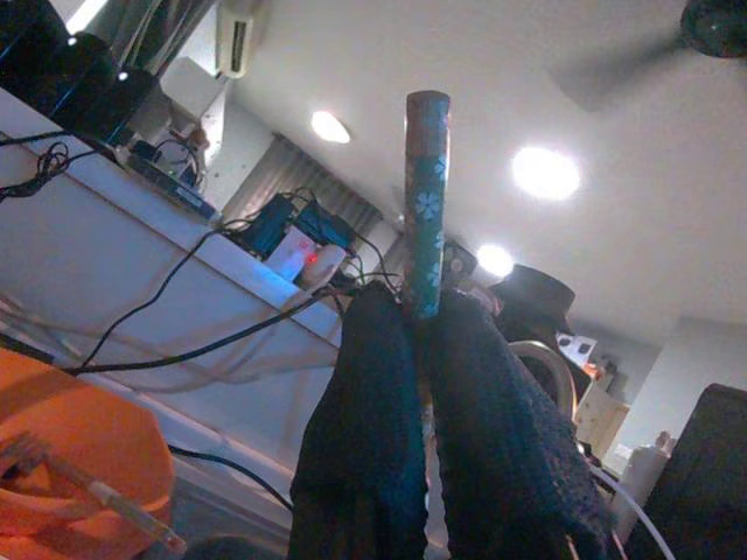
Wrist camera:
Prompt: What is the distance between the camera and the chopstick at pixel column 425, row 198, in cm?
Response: 8.5 cm.

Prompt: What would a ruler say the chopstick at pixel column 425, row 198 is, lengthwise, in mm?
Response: 41 mm.

